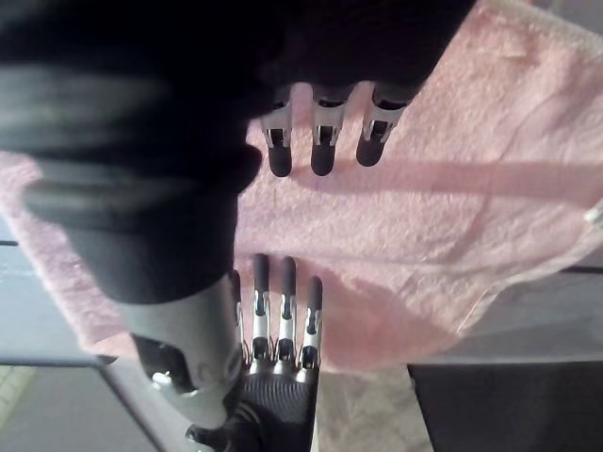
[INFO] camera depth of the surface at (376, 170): 21.3 centimeters
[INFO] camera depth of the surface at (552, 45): 17.2 centimeters
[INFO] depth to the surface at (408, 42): 6.4 centimeters
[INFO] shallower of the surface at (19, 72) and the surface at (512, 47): the surface at (19, 72)
